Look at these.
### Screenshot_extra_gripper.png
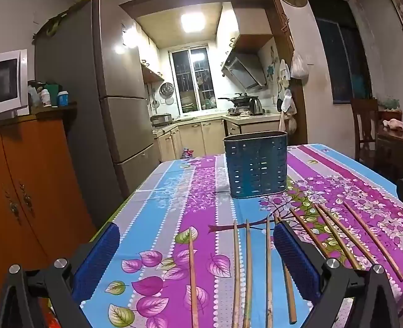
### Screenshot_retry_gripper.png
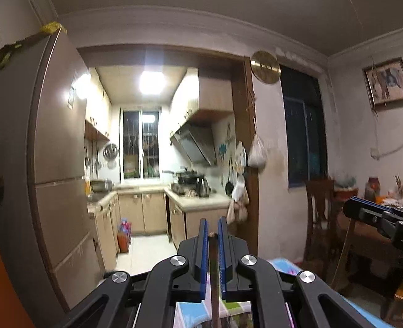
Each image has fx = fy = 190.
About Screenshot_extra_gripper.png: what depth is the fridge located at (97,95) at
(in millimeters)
835mm
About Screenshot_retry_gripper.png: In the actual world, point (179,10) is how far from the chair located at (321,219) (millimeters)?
2563mm
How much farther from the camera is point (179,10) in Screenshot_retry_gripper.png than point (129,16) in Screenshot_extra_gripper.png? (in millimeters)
295mm
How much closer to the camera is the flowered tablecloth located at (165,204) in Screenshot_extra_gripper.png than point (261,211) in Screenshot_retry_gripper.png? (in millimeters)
1064mm
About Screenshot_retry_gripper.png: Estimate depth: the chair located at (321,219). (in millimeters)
1721mm
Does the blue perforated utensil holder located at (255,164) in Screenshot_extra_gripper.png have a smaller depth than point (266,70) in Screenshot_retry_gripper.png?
Yes
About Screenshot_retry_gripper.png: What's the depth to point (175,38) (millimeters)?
1358mm
